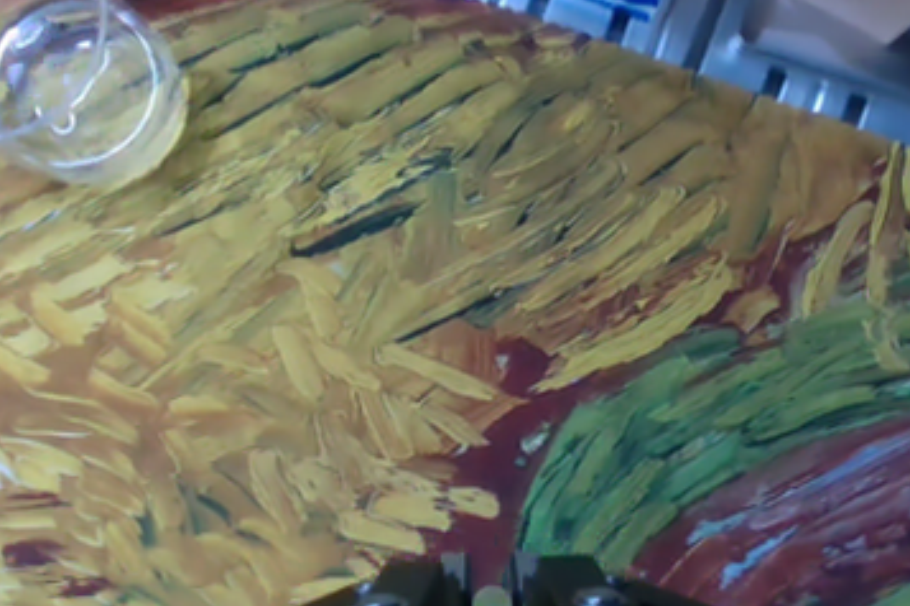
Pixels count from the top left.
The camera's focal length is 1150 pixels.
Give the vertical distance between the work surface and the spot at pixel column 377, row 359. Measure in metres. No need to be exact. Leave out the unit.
0.00
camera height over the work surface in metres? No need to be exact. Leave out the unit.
0.53
